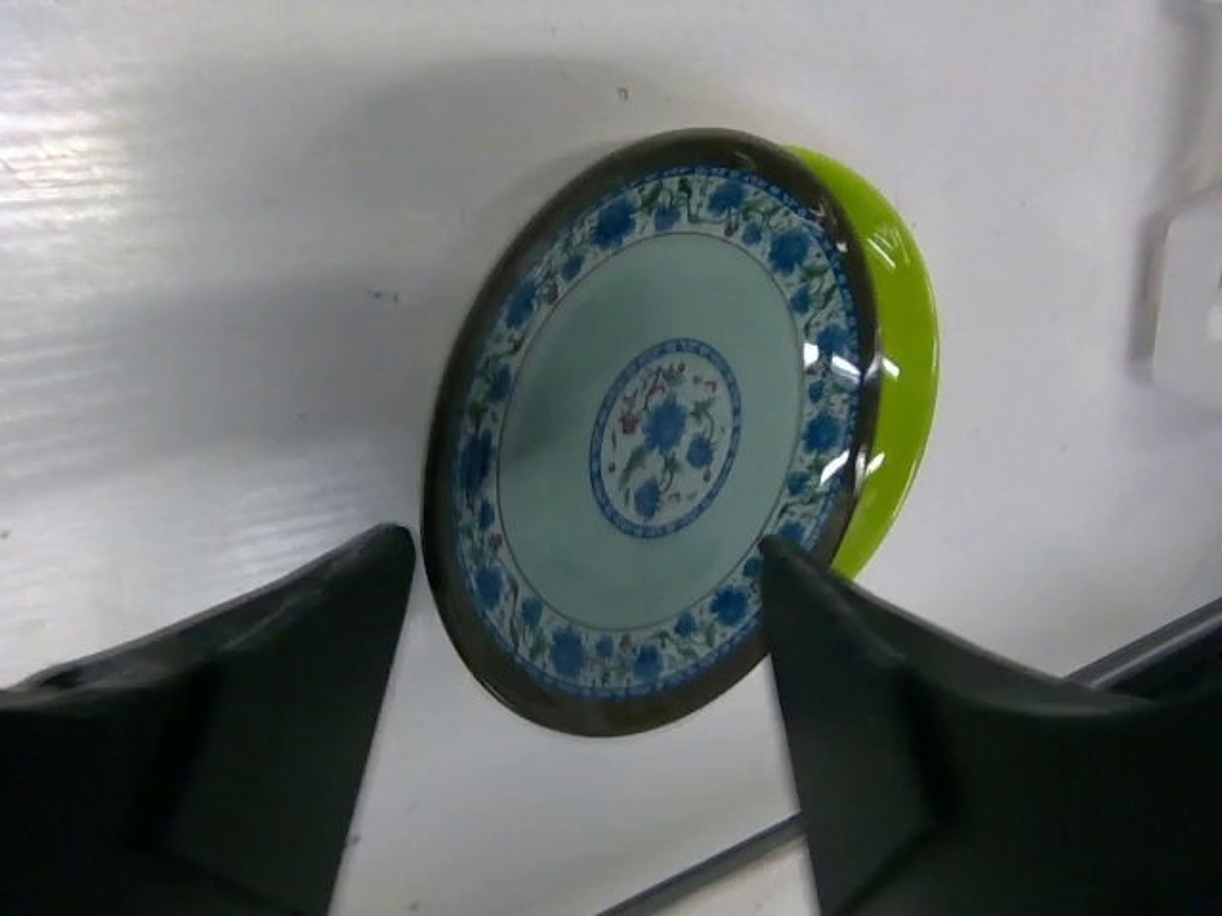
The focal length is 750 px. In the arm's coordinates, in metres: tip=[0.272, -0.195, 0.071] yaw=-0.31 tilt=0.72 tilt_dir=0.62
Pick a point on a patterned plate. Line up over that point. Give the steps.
Patterned plate: at (659, 399)
Spot straight below the gripper: (504, 481)
Gap right in the image ≈ 0.045 m
Gap up in the image ≈ 0.016 m
Image right, in the arm's axes = (cos(yaw), sin(yaw)) = (cos(-0.31), sin(-0.31)) = (0.952, -0.305)
Image up, in the arm's axes = (-sin(yaw), cos(yaw)) = (0.305, 0.952)
Move = gap right * image right + gap up * image up = 0.045 * (0.952, -0.305) + 0.016 * (0.305, 0.952) = (0.048, 0.002) m
New position = tip + move = (0.272, -0.195) + (0.048, 0.002) = (0.320, -0.193) m
Length of the move = sqrt(0.048^2 + 0.002^2) = 0.048 m
Lined up before the move (within 0.02 m)? 0.048 >= 0.02, so no
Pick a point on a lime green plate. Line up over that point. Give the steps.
Lime green plate: at (898, 268)
Spot straight below the gripper: (504, 481)
Gap right in the image ≈ 0.118 m
Gap up in the image ≈ 0.049 m
Image right, in the arm's axes = (cos(yaw), sin(yaw)) = (cos(-0.31), sin(-0.31)) = (0.952, -0.305)
Image up, in the arm's axes = (-sin(yaw), cos(yaw)) = (0.305, 0.952)
Move = gap right * image right + gap up * image up = 0.118 * (0.952, -0.305) + 0.049 * (0.305, 0.952) = (0.127, 0.011) m
New position = tip + move = (0.272, -0.195) + (0.127, 0.011) = (0.399, -0.184) m
Length of the move = sqrt(0.127^2 + 0.011^2) = 0.127 m
Lined up before the move (within 0.02 m)? 0.127 >= 0.02, so no
